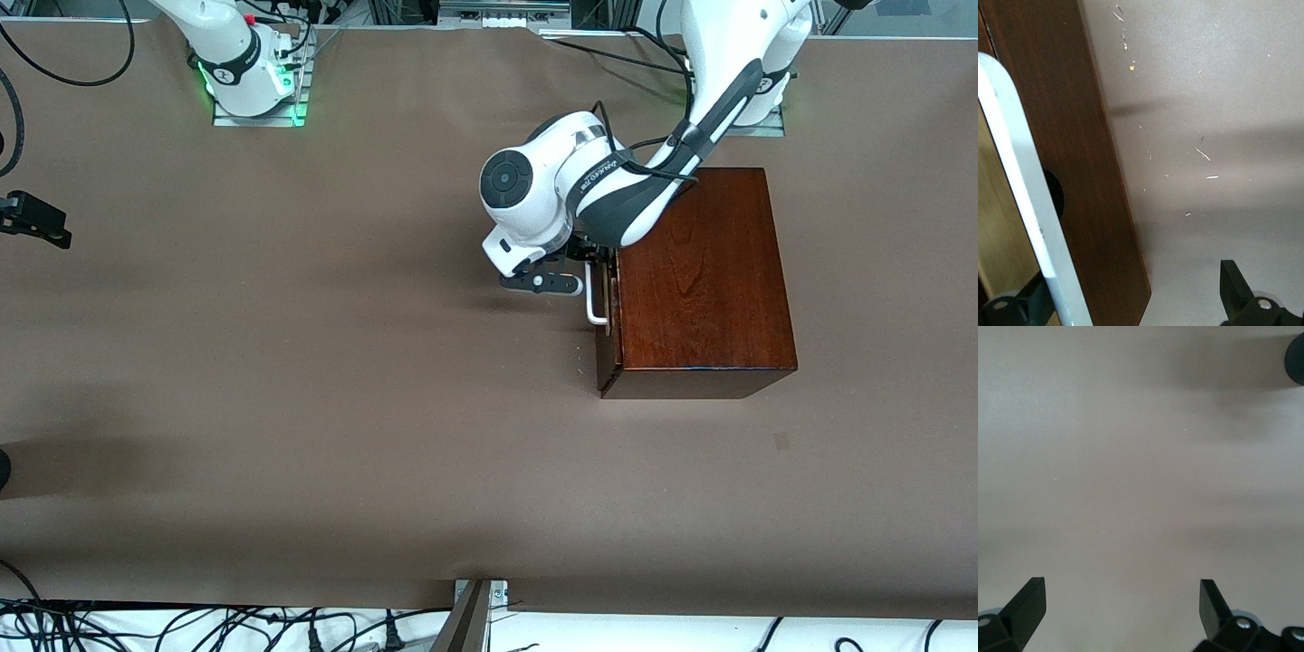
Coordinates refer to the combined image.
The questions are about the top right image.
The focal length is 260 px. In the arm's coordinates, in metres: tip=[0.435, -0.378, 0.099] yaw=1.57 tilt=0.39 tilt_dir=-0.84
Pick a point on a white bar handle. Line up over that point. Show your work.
White bar handle: pixel (1016, 170)
Where the gripper would land: (1181, 193)
Gap right in the image ≈ -0.037 m
Gap up in the image ≈ 0.077 m
Image right, in the arm's axes = (cos(yaw), sin(yaw)) = (cos(1.57), sin(1.57)) = (0.001, 1.000)
Image up, in the arm's axes = (-sin(yaw), cos(yaw)) = (-1.000, 0.001)
Move = gap right × image right + gap up × image up = -0.037 × (0.001, 1.000) + 0.077 × (-1.000, 0.001) = (-0.077, -0.037) m
Goal = tip + move = (0.435, -0.378) + (-0.077, -0.037) = (0.358, -0.415) m
Length of the move = √((-0.077)² + (-0.037)²) = 0.085 m
Lined up to begin with (within 0.02 m)? 0.085 ≥ 0.02, so no
